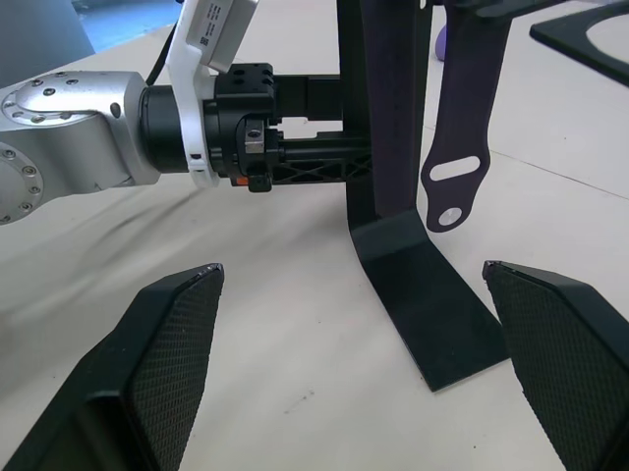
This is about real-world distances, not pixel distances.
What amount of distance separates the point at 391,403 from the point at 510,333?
0.120 m

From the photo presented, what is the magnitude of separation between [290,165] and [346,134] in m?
0.037

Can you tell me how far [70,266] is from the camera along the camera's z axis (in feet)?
0.947

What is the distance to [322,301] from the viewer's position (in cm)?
24.2

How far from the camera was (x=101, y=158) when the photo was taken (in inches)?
7.92

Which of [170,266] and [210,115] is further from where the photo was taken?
[170,266]

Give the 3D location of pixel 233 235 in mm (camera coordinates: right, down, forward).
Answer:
(-62, 0, 293)

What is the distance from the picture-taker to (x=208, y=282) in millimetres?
92

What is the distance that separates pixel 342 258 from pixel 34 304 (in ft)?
0.709

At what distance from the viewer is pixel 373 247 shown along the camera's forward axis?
0.266m

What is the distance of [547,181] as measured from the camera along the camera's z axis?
0.974 feet

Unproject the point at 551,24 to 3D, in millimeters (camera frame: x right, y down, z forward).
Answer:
(311, -279, 505)

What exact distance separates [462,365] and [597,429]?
0.482ft

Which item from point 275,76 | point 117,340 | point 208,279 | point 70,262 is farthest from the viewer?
point 70,262

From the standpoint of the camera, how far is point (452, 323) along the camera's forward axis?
0.721 ft

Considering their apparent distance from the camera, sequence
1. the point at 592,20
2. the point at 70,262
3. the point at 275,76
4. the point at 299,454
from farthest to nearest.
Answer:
the point at 592,20 > the point at 70,262 > the point at 275,76 > the point at 299,454

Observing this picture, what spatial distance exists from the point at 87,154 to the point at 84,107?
23 mm

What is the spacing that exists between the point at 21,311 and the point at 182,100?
19.7cm

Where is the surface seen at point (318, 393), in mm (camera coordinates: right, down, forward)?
(2, 83, 202)

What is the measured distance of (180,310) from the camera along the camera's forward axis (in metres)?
0.074

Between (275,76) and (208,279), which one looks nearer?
(208,279)

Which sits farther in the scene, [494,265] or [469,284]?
[469,284]

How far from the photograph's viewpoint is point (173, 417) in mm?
70
